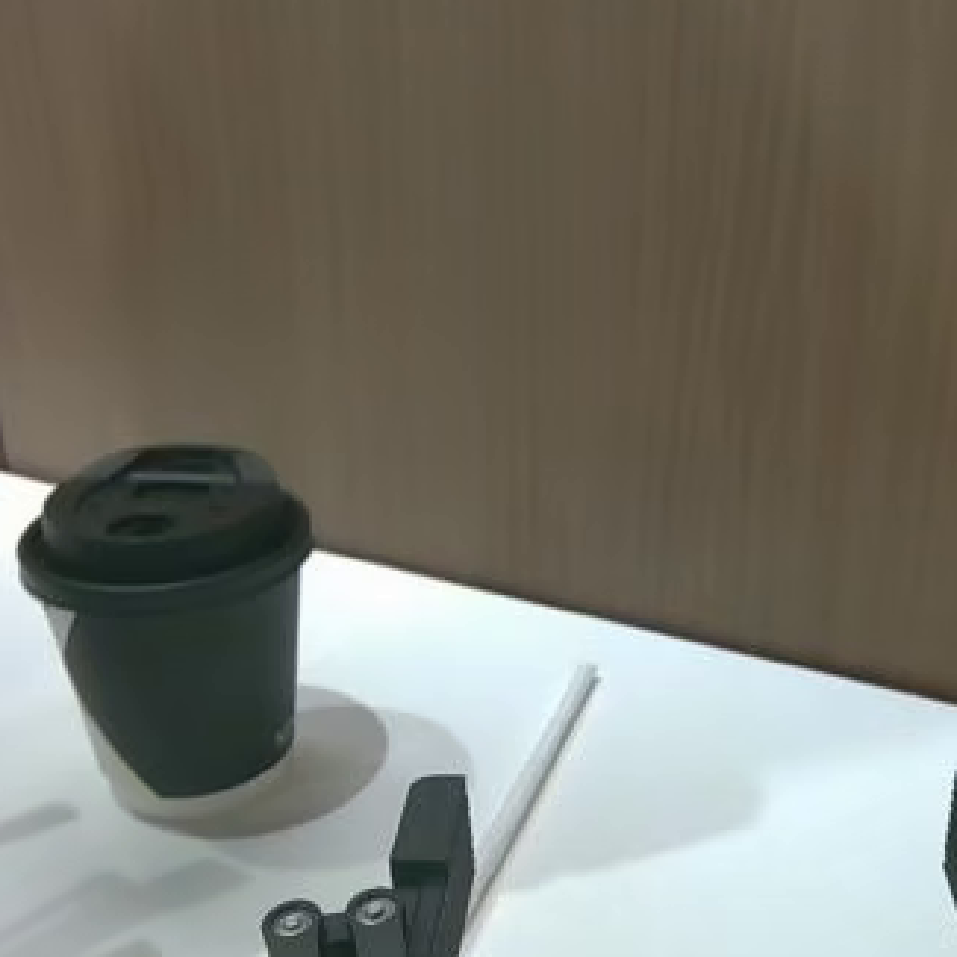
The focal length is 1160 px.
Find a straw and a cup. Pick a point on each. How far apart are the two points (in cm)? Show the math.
Straw: pixel (531, 778), depth ≈ 41.7 cm
Cup: pixel (169, 619), depth ≈ 34.5 cm
Gap across the image ≈ 11.9 cm
Depth gap = 41.7 − 34.5 = 7.2 cm
Total distance = √(gap across the image² + depth gap²) = √(11.9² + 7.2²) = 13.9 cm
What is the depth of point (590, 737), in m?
0.449
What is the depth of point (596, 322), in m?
0.482
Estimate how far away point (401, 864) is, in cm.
15.7
